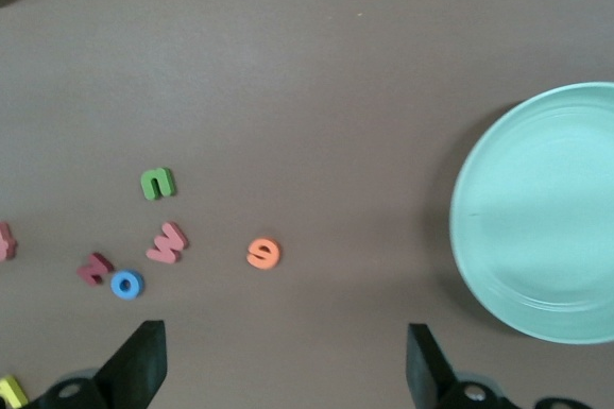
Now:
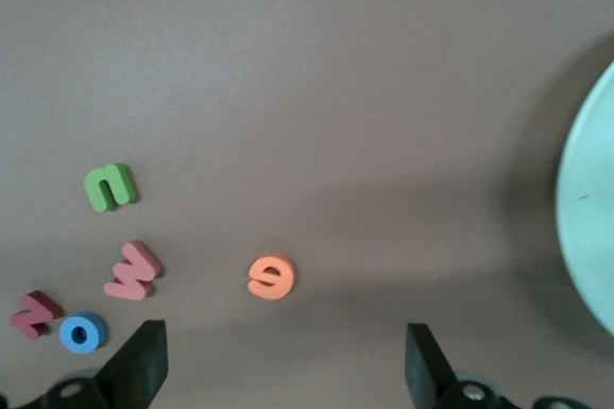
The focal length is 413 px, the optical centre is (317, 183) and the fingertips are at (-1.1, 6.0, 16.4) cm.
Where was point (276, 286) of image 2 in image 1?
[266, 260]
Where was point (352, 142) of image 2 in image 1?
[324, 167]
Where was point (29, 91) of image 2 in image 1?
[106, 111]
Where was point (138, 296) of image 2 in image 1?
[170, 260]
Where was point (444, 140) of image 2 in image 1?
[385, 173]
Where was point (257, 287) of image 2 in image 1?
[253, 259]
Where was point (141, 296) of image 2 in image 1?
[172, 261]
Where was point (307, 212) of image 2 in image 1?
[291, 211]
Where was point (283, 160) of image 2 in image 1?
[277, 174]
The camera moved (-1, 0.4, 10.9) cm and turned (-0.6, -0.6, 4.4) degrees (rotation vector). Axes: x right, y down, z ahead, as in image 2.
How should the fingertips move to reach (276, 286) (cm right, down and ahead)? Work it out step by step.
In image 1: (266, 260)
Lens distortion: small
Corrected for the turn = (266, 260) rotated by (0.6, 0.6, -4.4) degrees = (276, 259)
Parallax in y = 259 - 286 = -27 px
Pixels from centre = 259 - 183 = 76 px
Depth = (focal length * move down - pixels from centre * move ahead) / parallax = (413 * 0.4 - 76 * 10.9) / (-27) = (165.2 - 828.4) / (-27) = -663.2 / (-27) = 24.6 cm
Right of the camera = (x - centre x) * depth / focal length = (276 - 317) * 24.6 / 413 = -2.4 cm
Down from the camera = (y - centre y) * depth / focal length = (286 - 183) * 24.6 / 413 = 6.1 cm
From the fingertips = (right, down, depth) - fingertips = (-2.4, 6.1, 24.6) - (-1.1, 6.0, 16.4) = (-1.3, 0.1, 8.2) cm
Between the fingers? no
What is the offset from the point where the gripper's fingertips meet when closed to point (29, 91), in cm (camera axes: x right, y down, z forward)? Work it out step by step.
In image 1: (106, 111)
Lens distortion: small
Corrected for the turn = (106, 111) rotated by (0.6, 0.6, -4.4) degrees = (106, 123)
Parallax in x = 106 - 29 = 77 px
Pixels from centre = 106 - 317 = -211 px
Depth = (focal length * move right - pixels from centre * move ahead) / parallax = (413 * (-1) - (-211) * 10.9) / 77 = (-413 - (-2299.9)) / 77 = 1886.9 / 77 = 24.5 cm
Right of the camera: about -17.3 cm
Down from the camera: about -5.5 cm
From the fingertips = (right, down, depth) - fingertips = (-17.3, -5.5, 24.5) - (-1.1, 6.0, 16.4) = (-16.2, -11.5, 8.1) cm
Between the fingers? no
